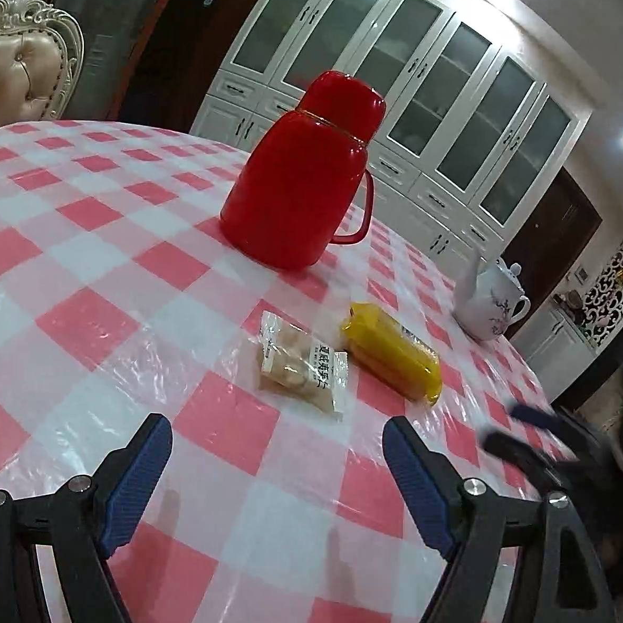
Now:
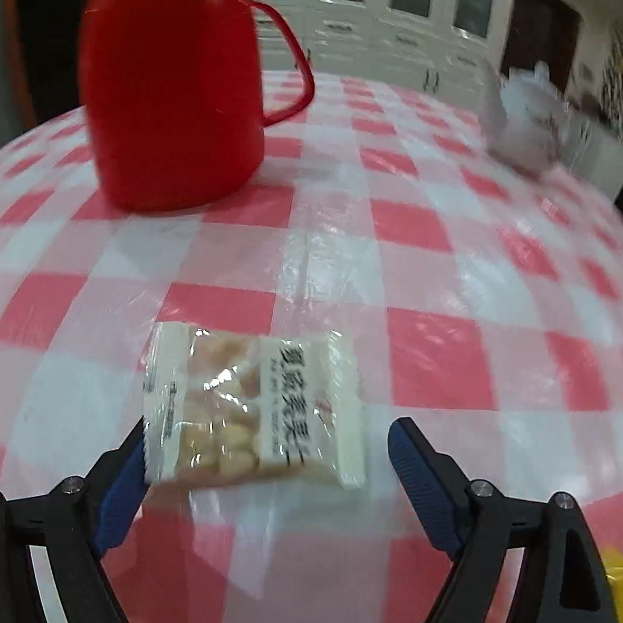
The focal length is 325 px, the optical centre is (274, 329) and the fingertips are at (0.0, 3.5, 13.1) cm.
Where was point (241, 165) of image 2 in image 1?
[309, 258]
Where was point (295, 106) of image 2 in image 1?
[351, 238]
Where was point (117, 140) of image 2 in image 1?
[255, 200]
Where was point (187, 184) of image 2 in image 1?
[279, 252]
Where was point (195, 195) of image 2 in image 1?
[277, 260]
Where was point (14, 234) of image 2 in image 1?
[145, 206]
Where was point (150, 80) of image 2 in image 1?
[298, 185]
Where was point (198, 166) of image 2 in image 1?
[290, 245]
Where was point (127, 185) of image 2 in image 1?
[245, 230]
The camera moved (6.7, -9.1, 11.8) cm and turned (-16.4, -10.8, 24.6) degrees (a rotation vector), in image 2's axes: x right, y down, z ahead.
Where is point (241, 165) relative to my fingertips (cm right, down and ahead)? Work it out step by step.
In image 1: (309, 258)
Lens distortion: noticeable, but triangulation still works here
With the camera's turn undone = (309, 258) rotated by (16.4, 10.8, -24.6) degrees = (319, 125)
Parallax in x = 319 - 241 = 78 px
Pixels from centre = 319 - 274 = 45 px
Depth = (focal length · move right - pixels from centre · move ahead) / parallax = (325 · 6.7 - 45 · 11.8) / 78 = (2177.5 - 531) / 78 = 1646.5 / 78 = 21.1 cm
Right of the camera ≈ -2.4 cm
Down from the camera ≈ -11.7 cm
From the fingertips = (right, down, depth) - fingertips = (-2.4, -11.7, 21.1) - (0.0, 3.5, 13.1) = (-2.4, -15.2, 8.0) cm
Between the fingers? no
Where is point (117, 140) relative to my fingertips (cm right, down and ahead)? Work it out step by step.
In image 1: (255, 200)
Lens distortion: too large to triangulate
Estimated depth ≈ 16.5 cm
Right of the camera ≈ -10.1 cm
Down from the camera ≈ -12.2 cm
From the fingertips = (right, down, depth) - fingertips = (-10.1, -12.2, 16.5) - (0.0, 3.5, 13.1) = (-10.1, -15.7, 3.4) cm
Between the fingers? no
